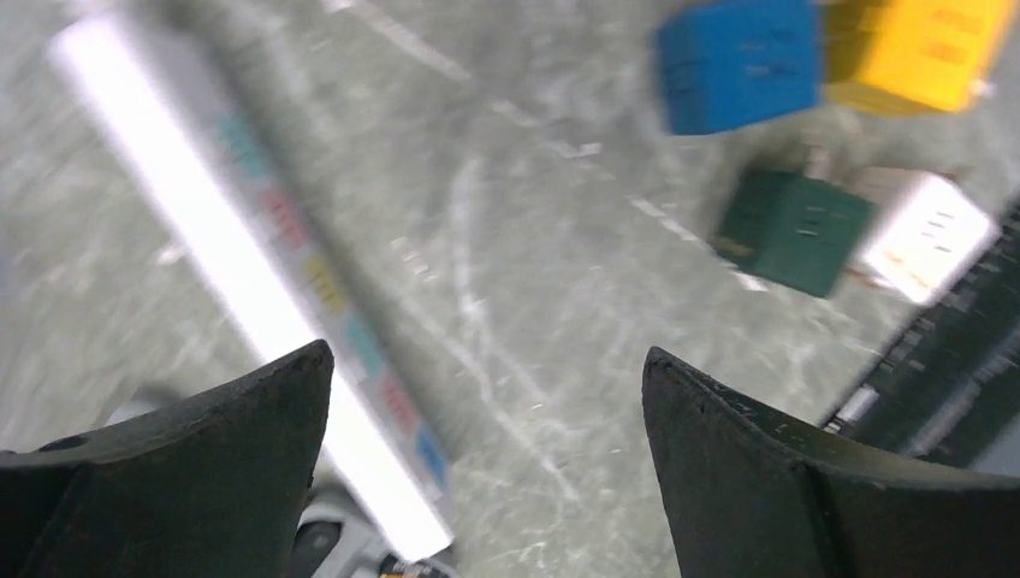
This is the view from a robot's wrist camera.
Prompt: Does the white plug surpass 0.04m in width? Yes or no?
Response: Yes

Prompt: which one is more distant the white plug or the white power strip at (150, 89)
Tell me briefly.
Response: The white plug is more distant.

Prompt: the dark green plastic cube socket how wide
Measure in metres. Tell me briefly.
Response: 0.070m, roughly.

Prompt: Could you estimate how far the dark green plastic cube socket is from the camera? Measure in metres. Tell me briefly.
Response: I'd say 0.272m.

